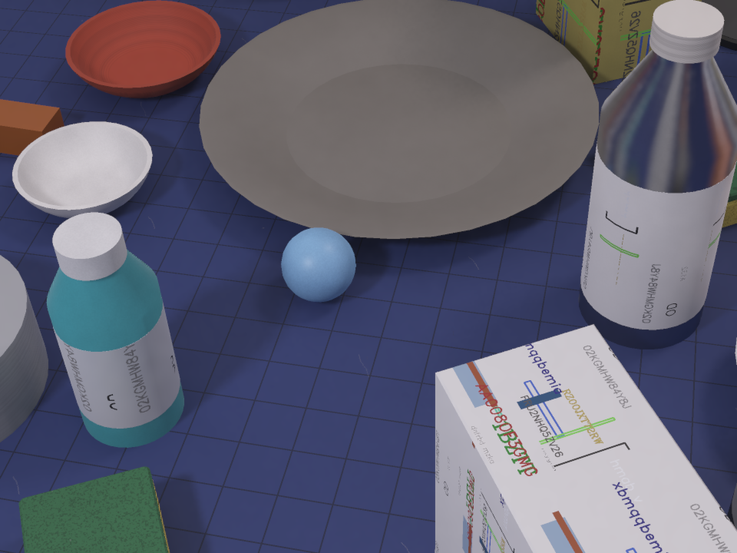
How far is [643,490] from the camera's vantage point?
0.37m

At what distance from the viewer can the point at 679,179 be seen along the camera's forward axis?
0.55 metres

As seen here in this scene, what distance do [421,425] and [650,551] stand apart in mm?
245

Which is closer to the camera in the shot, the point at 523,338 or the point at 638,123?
the point at 638,123

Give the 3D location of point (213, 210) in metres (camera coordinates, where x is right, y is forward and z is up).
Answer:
(-0.092, 0.716, 0.039)

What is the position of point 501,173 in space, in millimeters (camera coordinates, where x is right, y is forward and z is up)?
(79, 720, 61)

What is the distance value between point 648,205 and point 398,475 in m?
0.17

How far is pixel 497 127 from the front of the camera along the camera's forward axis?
0.76 meters

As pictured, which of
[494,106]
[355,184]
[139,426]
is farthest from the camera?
[494,106]

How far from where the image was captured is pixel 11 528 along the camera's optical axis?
56.2 centimetres

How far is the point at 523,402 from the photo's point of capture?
40.0cm

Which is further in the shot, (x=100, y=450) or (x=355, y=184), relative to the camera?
(x=355, y=184)

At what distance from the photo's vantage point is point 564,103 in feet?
2.46

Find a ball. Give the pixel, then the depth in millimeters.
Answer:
(318, 264), 631 millimeters

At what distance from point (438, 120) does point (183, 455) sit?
287 millimetres

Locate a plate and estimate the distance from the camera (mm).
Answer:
[399, 117], 767 mm

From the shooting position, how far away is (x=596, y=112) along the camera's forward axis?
2.401 ft

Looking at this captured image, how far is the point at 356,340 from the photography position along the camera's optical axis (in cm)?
63.8

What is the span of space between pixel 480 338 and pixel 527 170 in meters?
0.13
